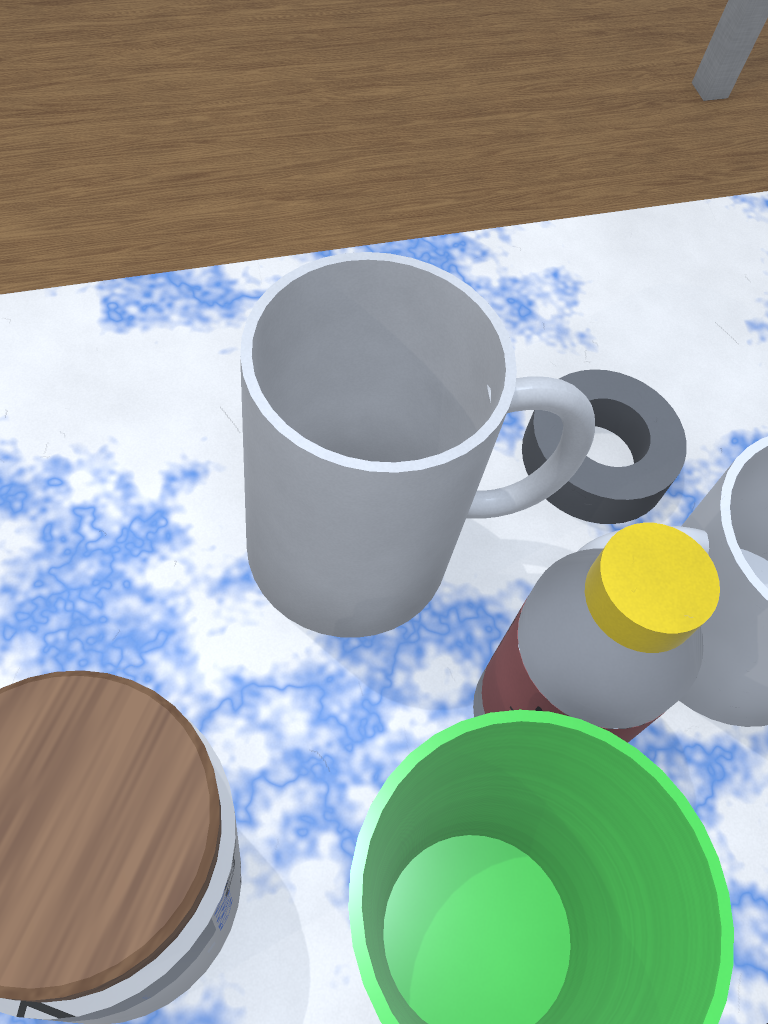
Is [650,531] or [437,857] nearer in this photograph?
[650,531]

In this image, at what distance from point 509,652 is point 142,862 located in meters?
0.122

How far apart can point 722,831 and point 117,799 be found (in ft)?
0.679

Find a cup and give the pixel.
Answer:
(538, 883)

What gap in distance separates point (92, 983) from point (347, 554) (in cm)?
12.9

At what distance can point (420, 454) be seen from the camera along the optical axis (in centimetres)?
34.1

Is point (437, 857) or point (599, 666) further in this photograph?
point (437, 857)

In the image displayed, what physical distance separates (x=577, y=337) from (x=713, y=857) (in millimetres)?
244

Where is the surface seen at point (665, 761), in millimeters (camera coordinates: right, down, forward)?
(96, 85, 321)

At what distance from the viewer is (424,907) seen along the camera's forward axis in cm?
28.5

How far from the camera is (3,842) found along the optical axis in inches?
7.66

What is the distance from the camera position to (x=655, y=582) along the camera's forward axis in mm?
229

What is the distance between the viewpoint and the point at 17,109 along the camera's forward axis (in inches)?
61.12

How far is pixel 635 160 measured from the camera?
5.461 feet

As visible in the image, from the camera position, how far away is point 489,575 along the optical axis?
1.143 feet

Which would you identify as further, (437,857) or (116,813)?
(437,857)

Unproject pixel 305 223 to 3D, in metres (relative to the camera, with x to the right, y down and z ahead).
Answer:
(-0.125, -0.461, 1.499)

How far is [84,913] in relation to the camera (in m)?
0.190
